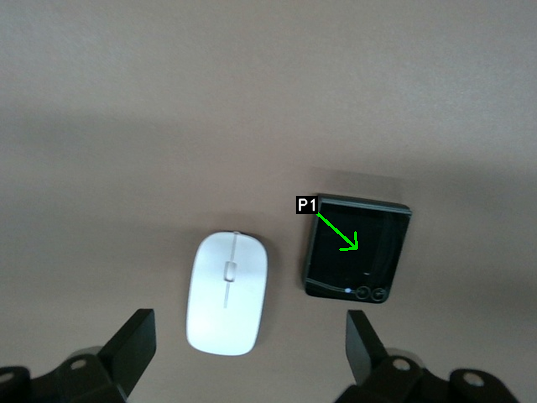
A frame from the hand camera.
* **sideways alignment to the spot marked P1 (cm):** 8 to the right
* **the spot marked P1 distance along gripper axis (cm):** 9
